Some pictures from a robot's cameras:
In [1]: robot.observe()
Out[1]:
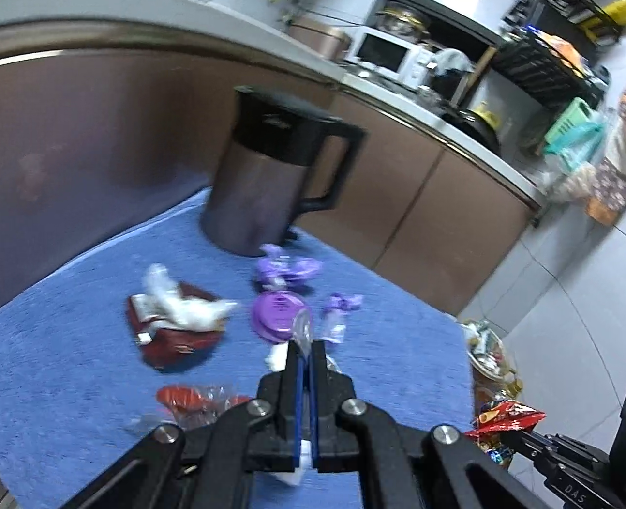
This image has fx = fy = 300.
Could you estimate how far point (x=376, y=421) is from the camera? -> 7.1 cm.
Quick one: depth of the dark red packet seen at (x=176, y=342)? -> 26.0 cm.
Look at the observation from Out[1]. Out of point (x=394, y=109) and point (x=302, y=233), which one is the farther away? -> Point (x=394, y=109).
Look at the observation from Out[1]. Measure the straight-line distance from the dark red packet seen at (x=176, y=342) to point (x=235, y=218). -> 21.8 cm.
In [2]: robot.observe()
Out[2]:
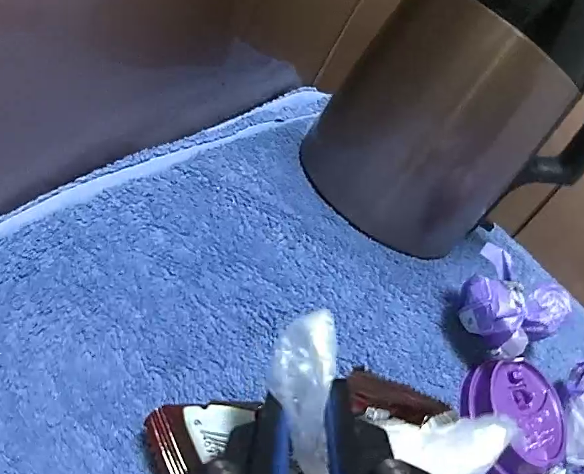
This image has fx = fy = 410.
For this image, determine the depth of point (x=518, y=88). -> 20.1 cm.
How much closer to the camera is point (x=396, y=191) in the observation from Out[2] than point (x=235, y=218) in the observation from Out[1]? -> 17.4 cm.
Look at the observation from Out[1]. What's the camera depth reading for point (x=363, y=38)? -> 128.0 cm.
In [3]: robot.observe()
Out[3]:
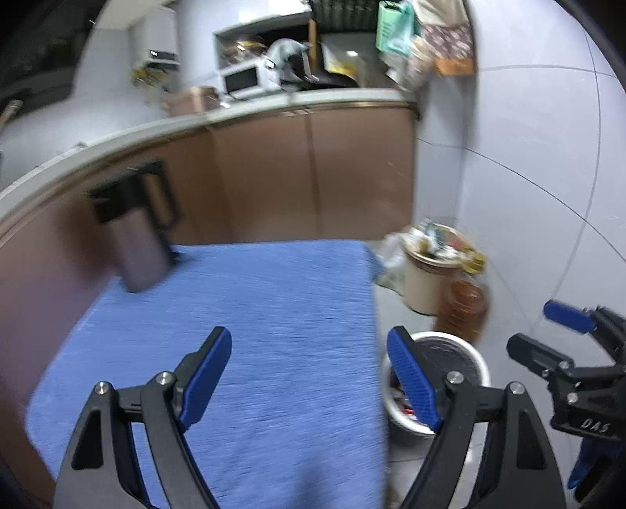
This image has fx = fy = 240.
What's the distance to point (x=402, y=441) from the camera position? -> 49.3 cm.
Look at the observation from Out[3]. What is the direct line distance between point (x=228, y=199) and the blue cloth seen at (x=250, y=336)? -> 97.3 cm.
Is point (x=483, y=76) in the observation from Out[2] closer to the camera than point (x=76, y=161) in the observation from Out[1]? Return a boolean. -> True
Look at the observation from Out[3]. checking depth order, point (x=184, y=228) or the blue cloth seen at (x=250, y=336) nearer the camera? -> The blue cloth seen at (x=250, y=336).
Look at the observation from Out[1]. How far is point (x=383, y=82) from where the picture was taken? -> 103.8 cm.
